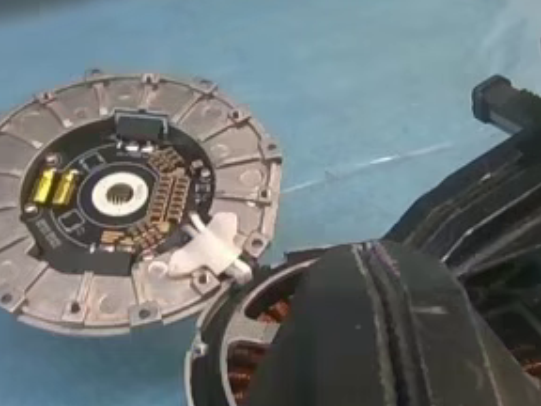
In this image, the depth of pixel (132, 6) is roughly 18.8 inches.
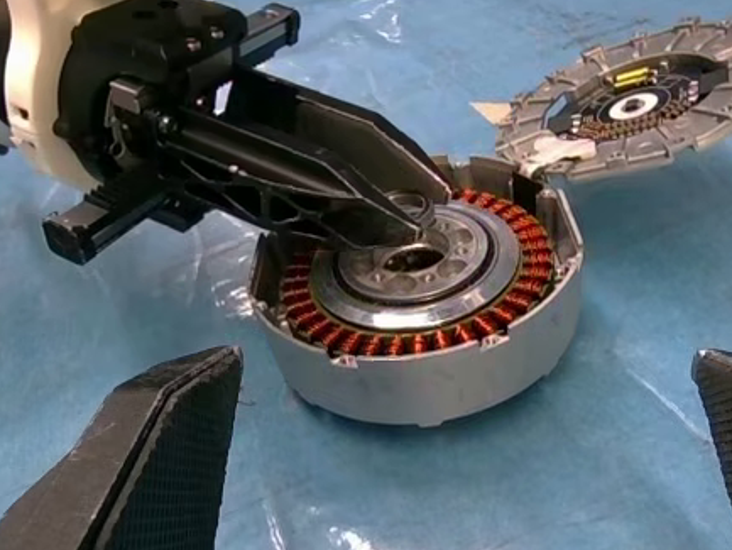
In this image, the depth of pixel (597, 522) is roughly 5.8 inches.
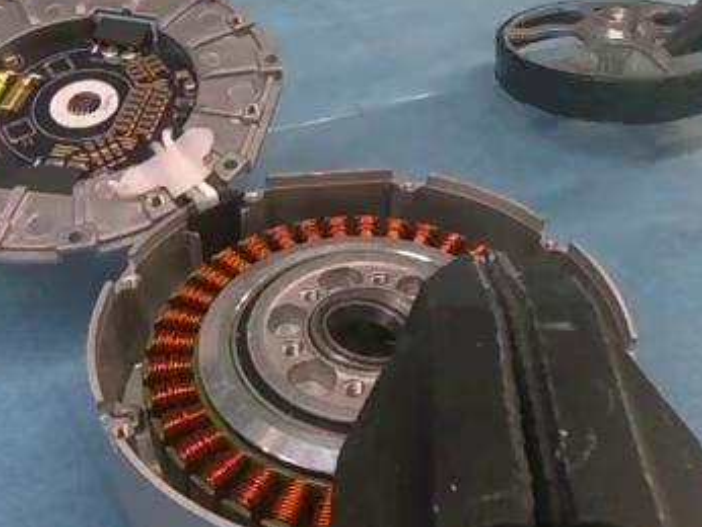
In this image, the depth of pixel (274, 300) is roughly 6.1 inches.
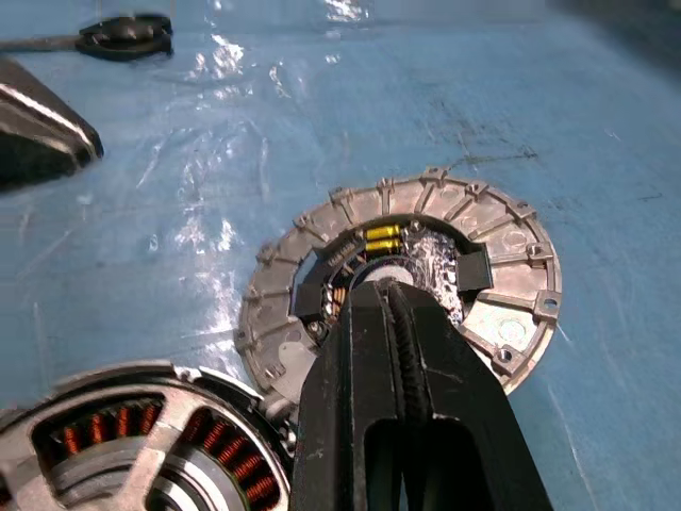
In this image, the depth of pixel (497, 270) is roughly 4.6 inches.
